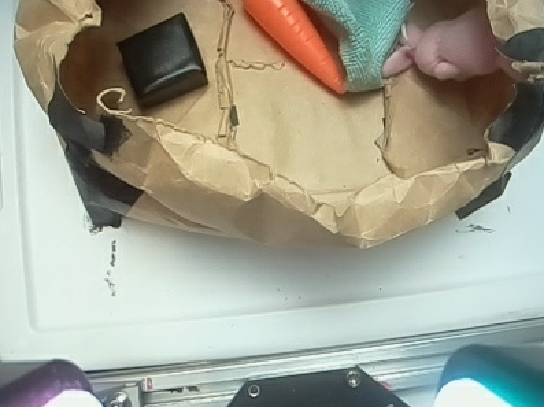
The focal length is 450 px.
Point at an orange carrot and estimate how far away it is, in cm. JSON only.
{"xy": [295, 13], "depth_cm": 28.7}
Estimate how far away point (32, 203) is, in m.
0.300
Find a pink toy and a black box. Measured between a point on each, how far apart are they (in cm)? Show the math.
Pink toy: at (458, 45), depth ≈ 25.7 cm
Black box: at (163, 56), depth ≈ 28.2 cm
Difference across the image ≈ 17.6 cm
Depth difference = 28.2 - 25.7 = 2.5 cm
Distance = sqrt(difference across the image^2 + depth difference^2) = sqrt(17.6^2 + 2.5^2) = 17.8 cm
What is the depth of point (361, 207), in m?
0.179
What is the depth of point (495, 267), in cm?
29.1
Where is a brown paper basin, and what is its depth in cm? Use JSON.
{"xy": [289, 202], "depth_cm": 17.4}
